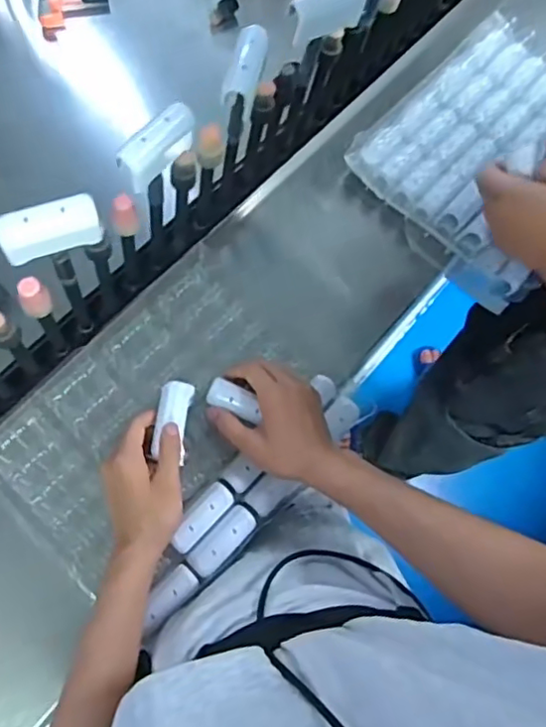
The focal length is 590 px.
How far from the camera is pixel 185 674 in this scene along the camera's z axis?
0.42 meters

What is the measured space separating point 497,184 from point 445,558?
1.214 ft

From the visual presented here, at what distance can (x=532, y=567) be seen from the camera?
464 mm

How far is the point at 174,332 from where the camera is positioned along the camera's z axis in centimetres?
67.0

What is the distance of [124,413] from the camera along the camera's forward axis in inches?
24.97

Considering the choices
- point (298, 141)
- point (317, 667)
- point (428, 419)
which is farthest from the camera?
point (428, 419)

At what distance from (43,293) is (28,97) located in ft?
2.71

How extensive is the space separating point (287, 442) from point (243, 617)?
0.519ft

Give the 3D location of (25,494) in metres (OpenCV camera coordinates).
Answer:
(-0.257, 0.135, 0.601)

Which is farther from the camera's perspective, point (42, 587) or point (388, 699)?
point (42, 587)

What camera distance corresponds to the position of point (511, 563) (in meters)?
0.47

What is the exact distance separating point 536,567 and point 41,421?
1.583 ft

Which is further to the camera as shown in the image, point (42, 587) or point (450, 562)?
point (42, 587)

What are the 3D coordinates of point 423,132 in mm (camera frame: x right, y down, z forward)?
(193, -302, 779)

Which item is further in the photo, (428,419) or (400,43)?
(428,419)

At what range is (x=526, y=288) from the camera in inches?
28.57

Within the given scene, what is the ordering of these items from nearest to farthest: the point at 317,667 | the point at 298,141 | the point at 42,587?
the point at 317,667 < the point at 42,587 < the point at 298,141

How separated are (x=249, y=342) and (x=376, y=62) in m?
0.46

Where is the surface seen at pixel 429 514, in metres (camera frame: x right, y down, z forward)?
(0.127, 0.124, 0.522)

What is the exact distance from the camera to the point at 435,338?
1652 mm

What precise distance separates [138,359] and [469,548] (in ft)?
1.24

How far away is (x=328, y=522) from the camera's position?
26.28 inches

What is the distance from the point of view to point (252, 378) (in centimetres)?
60.4
